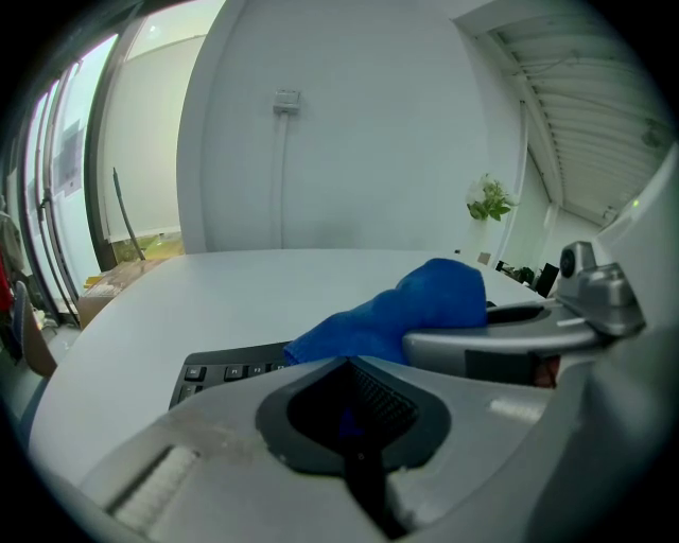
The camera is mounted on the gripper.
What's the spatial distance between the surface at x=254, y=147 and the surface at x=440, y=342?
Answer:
The Euclidean distance from the surface at x=254, y=147 to the surface at x=440, y=342 measures 66.7 cm.
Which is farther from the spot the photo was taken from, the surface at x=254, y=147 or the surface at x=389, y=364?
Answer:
Comparing how far the surface at x=254, y=147 and the surface at x=389, y=364 are from the camera, the farther is the surface at x=254, y=147.
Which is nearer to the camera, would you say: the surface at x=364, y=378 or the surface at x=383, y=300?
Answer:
Of the surface at x=364, y=378 and the surface at x=383, y=300, the lower depth value goes to the surface at x=364, y=378.
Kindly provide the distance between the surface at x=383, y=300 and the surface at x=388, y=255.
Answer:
As the crow flies, the surface at x=383, y=300 to the surface at x=388, y=255 is 41.7 cm.
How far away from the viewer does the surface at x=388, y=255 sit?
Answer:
By my estimate, the surface at x=388, y=255 is 51.4 cm from the camera.
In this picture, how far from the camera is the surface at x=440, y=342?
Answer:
The surface at x=440, y=342 has a depth from the camera of 7.0 cm.
